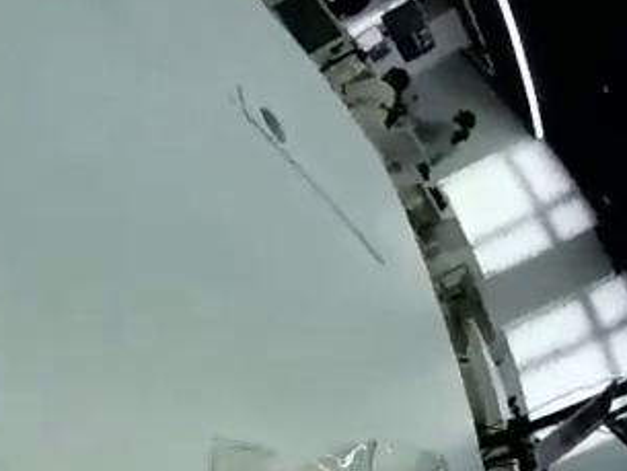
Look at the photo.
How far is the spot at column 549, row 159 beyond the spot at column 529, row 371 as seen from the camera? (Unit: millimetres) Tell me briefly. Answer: My estimate is 913 millimetres.
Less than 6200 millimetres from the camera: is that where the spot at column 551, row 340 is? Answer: yes
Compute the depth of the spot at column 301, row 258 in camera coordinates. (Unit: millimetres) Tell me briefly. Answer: Maybe 312 millimetres.
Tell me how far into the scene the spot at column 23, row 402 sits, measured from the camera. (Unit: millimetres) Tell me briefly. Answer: Its depth is about 88 millimetres.
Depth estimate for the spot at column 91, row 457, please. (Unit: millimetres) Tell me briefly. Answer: That's 98 millimetres.
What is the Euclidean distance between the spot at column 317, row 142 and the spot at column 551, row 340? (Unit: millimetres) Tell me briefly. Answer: About 4740 millimetres apart.
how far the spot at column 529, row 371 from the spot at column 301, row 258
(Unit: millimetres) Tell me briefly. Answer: Just about 4814 millimetres.
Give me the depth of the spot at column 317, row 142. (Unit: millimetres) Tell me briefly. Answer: It's 542 millimetres away.
